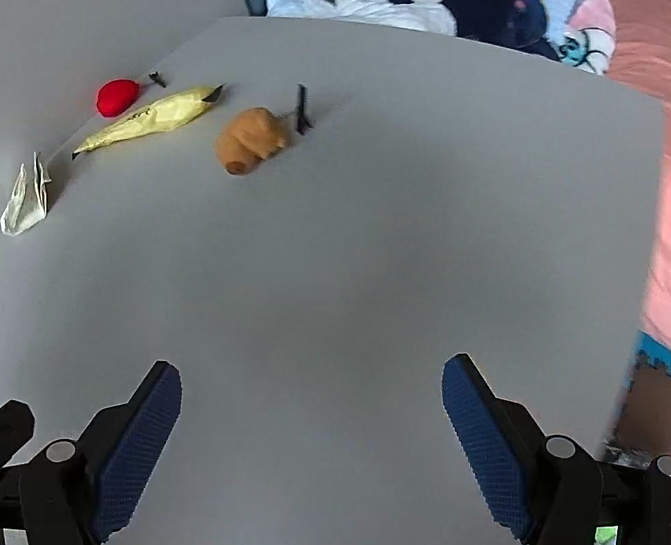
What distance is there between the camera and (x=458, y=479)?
0.492 ft

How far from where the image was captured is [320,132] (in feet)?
0.907

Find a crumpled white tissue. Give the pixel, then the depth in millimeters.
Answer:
[26,204], 294 millimeters

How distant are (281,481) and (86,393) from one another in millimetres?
126

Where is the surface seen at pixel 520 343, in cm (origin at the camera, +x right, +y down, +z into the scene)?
(8.4, 3.2, 17.5)

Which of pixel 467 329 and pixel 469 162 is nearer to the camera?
pixel 467 329

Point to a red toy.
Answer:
(116,97)

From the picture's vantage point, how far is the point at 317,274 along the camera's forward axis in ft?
0.706

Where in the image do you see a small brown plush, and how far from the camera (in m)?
(252, 137), 0.246 m

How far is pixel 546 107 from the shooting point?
0.252 m

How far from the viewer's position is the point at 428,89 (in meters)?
0.283

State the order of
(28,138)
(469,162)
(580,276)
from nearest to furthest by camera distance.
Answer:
(580,276) → (469,162) → (28,138)

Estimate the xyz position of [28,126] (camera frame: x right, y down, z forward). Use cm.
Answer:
(-30.9, -14.7, 32.2)

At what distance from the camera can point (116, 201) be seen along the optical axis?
28.4 cm

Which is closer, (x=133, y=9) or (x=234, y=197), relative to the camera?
(x=234, y=197)

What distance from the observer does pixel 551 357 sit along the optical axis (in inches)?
6.62

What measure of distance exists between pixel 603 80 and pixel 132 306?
1.248 ft

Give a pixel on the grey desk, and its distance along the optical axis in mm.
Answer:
(312,289), 211 mm

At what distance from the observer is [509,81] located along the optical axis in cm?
27.4

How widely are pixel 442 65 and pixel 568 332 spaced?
9.08 inches

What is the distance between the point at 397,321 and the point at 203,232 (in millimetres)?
131

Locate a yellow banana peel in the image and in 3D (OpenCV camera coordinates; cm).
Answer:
[150, 118], at (-15.2, -12.6, 30.5)
